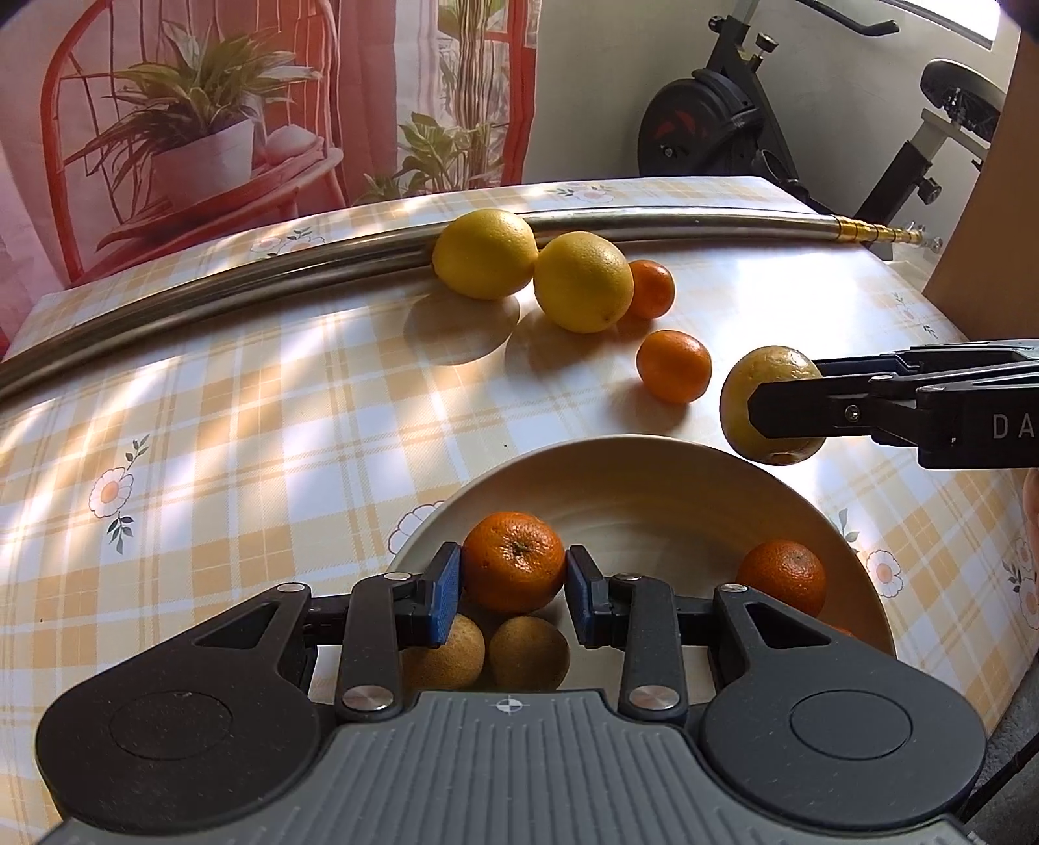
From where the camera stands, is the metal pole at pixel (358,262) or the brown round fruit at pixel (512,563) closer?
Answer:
The brown round fruit.
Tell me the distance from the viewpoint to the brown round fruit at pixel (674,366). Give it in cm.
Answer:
22.4 cm.
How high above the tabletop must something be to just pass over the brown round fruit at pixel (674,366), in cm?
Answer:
3.0 cm.
